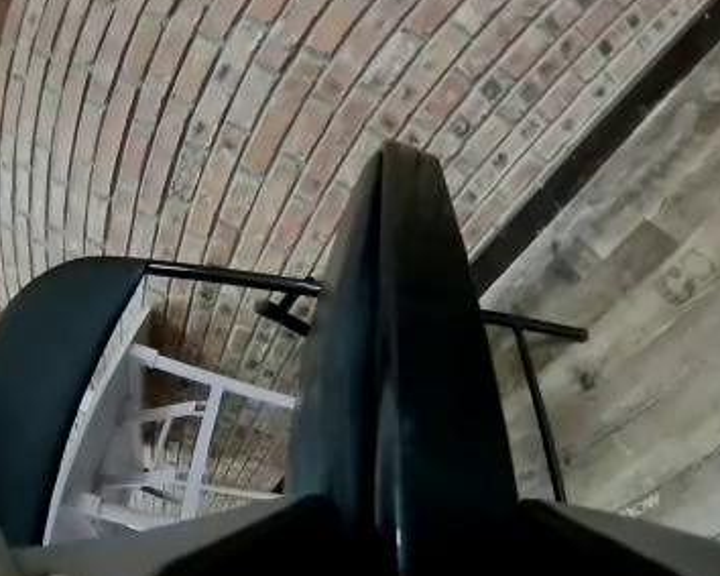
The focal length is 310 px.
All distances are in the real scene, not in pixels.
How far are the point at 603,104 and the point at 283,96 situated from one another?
647 mm

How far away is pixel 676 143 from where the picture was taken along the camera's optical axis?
41.9cm

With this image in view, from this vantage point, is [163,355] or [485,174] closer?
[485,174]

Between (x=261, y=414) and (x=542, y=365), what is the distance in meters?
0.916

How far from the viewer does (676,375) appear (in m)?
0.292

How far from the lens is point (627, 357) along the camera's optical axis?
374 mm

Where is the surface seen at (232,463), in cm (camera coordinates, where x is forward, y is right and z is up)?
(119.0, -58.0, -73.0)

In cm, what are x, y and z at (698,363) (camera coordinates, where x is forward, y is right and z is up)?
(26.9, 47.2, -8.5)

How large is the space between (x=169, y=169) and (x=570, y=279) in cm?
83.2

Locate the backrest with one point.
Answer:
(31, 383)

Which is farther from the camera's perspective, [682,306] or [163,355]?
[163,355]

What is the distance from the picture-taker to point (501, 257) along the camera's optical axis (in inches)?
28.03

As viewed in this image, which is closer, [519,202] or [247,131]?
[247,131]

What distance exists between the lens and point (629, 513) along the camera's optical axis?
25.5 centimetres

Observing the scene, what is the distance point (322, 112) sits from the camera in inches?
21.65

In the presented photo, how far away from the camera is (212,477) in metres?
1.261

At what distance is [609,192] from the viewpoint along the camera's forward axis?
1.761ft

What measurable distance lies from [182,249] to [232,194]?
181 mm
